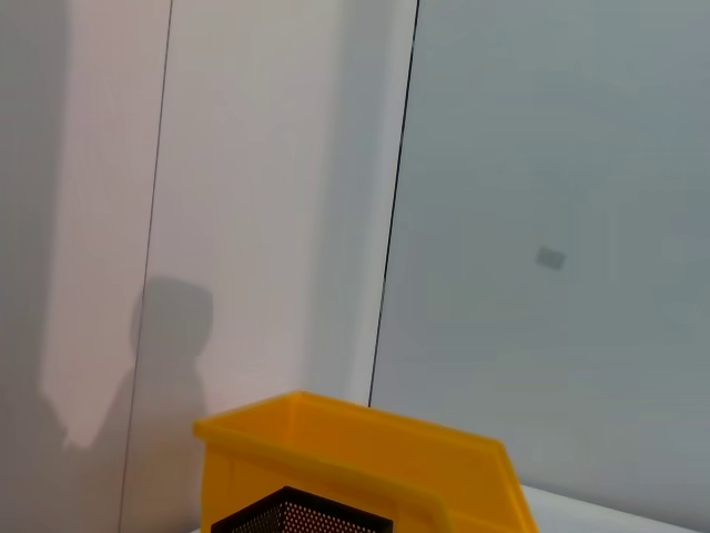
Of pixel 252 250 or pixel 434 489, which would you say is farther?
pixel 252 250

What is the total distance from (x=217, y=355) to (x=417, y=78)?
438mm

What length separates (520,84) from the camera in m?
0.781

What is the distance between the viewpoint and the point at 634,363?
73.3 cm

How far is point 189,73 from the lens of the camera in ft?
1.703

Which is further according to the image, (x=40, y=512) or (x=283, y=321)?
(x=283, y=321)

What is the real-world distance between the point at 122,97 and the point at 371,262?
41.2cm

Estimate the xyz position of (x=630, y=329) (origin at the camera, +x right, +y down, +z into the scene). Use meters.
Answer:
(0.306, 0.065, 0.735)

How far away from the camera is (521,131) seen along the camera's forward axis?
0.781 metres

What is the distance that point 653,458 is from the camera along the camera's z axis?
72.6cm

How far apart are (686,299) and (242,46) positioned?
20.28 inches

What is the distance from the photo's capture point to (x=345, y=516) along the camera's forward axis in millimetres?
381

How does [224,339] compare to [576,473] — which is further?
[576,473]

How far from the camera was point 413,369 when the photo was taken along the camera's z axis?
2.733 ft

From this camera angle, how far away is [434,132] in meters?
0.822

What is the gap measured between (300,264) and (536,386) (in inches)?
12.19

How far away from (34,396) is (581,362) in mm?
559

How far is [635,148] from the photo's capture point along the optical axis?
734mm

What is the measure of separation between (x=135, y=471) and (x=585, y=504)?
476 millimetres

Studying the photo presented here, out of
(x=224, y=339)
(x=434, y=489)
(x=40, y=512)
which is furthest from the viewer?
(x=224, y=339)

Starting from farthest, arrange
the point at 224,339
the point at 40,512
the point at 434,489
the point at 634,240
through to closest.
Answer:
the point at 634,240, the point at 224,339, the point at 434,489, the point at 40,512

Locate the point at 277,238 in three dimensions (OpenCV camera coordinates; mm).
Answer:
(-66, -30, 647)

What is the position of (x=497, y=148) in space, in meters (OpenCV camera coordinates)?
(0.175, -0.142, 0.791)
